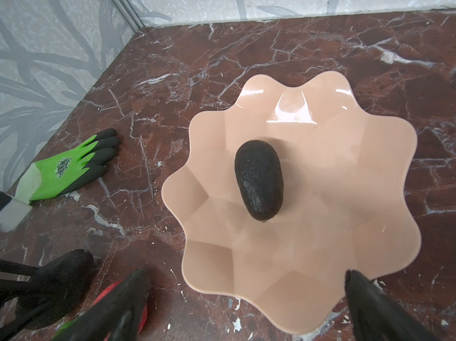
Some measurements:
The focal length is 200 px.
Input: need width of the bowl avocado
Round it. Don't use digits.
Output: five centimetres
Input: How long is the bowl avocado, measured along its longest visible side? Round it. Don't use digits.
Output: nine centimetres
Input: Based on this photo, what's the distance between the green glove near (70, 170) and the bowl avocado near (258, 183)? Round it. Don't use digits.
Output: thirty-nine centimetres
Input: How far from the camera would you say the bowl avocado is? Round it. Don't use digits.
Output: twenty-two centimetres
